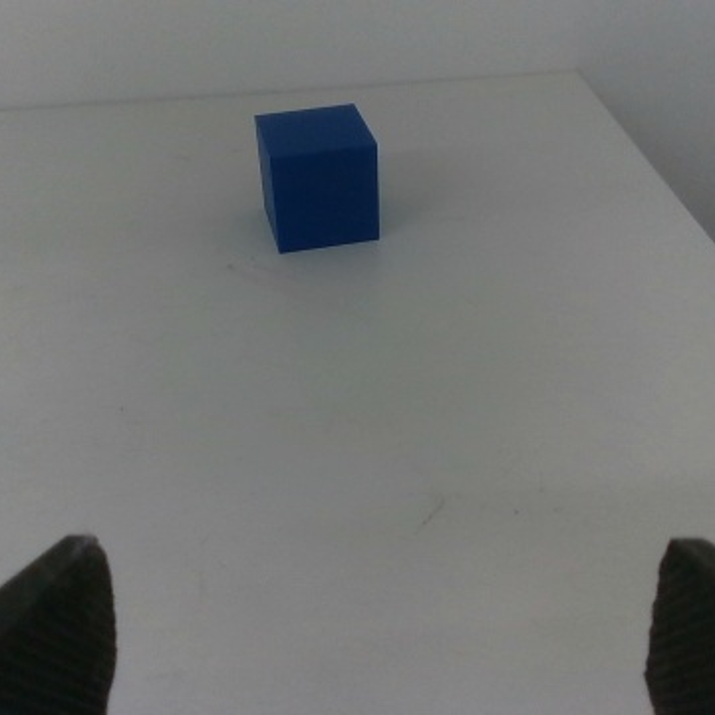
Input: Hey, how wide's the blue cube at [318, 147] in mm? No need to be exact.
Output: 56 mm
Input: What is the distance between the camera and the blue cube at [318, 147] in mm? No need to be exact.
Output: 420 mm
